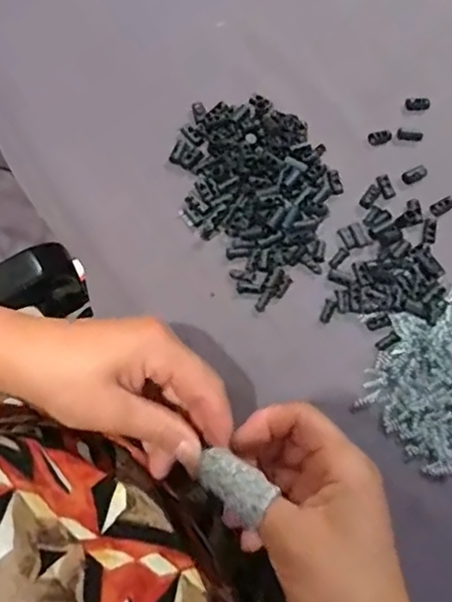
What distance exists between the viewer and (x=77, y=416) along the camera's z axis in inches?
11.77

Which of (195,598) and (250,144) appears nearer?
(195,598)

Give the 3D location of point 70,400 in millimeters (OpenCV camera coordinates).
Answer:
(-82, 51, 296)

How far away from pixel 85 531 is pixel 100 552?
1.1cm

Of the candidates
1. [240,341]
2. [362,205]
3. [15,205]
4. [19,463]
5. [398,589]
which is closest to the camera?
[19,463]

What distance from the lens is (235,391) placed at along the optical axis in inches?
14.82

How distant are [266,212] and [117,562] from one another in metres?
0.244

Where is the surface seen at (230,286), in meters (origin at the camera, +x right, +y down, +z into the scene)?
(0.002, -0.012, 0.405)

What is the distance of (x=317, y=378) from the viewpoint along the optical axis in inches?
15.68

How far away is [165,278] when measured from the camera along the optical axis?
0.403 metres

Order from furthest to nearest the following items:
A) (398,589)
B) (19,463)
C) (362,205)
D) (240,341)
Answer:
(362,205), (240,341), (398,589), (19,463)

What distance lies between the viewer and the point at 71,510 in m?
0.275

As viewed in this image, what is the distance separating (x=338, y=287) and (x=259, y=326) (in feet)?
0.211

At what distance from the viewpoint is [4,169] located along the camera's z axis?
2.556ft

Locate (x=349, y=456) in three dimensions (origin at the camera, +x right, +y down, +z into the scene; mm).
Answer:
(61, 77, 310)

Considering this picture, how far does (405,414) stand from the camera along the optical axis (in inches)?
15.67

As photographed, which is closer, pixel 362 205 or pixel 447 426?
pixel 447 426

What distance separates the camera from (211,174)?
1.377 feet

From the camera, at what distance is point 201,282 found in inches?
15.88

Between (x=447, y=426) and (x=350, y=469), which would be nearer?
(x=350, y=469)

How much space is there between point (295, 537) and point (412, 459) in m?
0.137

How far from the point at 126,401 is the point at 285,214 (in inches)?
7.38

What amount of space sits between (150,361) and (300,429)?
0.295ft
